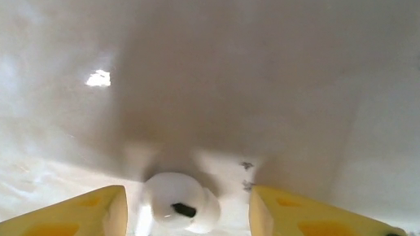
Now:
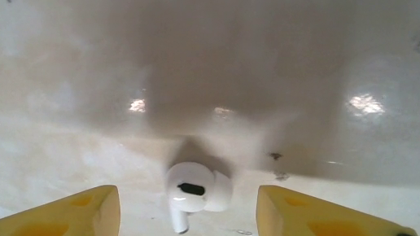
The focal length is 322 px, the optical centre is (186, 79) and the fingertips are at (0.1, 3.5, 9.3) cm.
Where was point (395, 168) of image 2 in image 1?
[376, 191]
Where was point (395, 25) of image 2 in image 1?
[403, 39]
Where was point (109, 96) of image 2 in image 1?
[63, 80]
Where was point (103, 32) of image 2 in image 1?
[62, 2]
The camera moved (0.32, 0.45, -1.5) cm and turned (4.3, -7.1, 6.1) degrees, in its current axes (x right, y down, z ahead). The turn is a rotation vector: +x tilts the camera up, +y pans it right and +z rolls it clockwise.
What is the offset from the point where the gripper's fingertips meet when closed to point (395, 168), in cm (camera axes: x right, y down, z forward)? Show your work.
Same point in image 1: (376, 191)
Lens distortion: small
Corrected for the turn = (376, 191) rotated by (-4.3, 7.1, -6.1) degrees = (455, 205)
Shift in x = 455 - 395 = 60 px
Pixels from centre = 455 - 186 = 269 px
Depth = (focal length * move right - pixels from centre * move ahead) / shift = (322 * 0.32 - 269 * (-1.5)) / 60 = (103.04 - (-403.5)) / 60 = 506.54 / 60 = 8.4 cm
Right of the camera = (x - centre x) * depth / focal length = (395 - 186) * 8.4 / 322 = 5.5 cm
Down from the camera = (y - centre y) * depth / focal length = (168 - 79) * 8.4 / 322 = 2.3 cm
From the fingertips = (right, down, depth) - fingertips = (5.5, 2.3, 8.4) - (0.1, 3.5, 9.3) = (5.4, -1.2, -0.9) cm
Between the fingers? no
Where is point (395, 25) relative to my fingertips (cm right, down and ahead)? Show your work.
Same point in image 1: (403, 39)
Lens distortion: small
Corrected for the turn = (403, 39) rotated by (-4.3, 7.1, -6.1) degrees = (459, 34)
Shift in x = 459 - 395 = 64 px
Pixels from centre = 459 - 186 = 273 px
Depth = (focal length * move right - pixels from centre * move ahead) / shift = (322 * 0.32 - 273 * (-1.5)) / 64 = (103.04 - (-409.5)) / 64 = 512.54 / 64 = 8.0 cm
Right of the camera = (x - centre x) * depth / focal length = (395 - 186) * 8.0 / 322 = 5.2 cm
Down from the camera = (y - centre y) * depth / focal length = (25 - 79) * 8.0 / 322 = -1.3 cm
From the fingertips = (right, down, depth) - fingertips = (5.2, -1.3, 8.0) - (0.1, 3.5, 9.3) = (5.1, -4.8, -1.3) cm
Between the fingers? no
